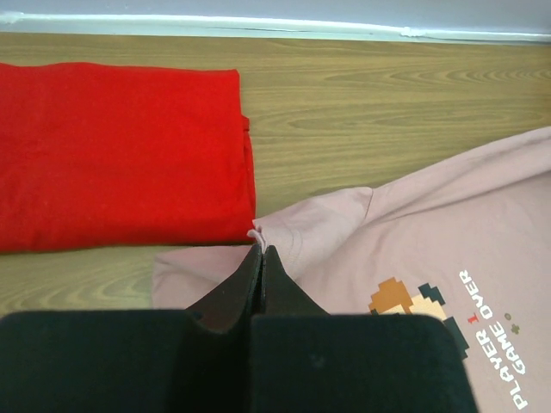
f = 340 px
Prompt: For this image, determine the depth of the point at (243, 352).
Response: 0.049m

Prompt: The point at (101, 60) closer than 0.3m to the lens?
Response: no

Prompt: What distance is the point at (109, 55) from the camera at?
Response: 0.402m

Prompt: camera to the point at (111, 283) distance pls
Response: 0.314m

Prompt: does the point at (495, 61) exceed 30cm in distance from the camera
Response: yes

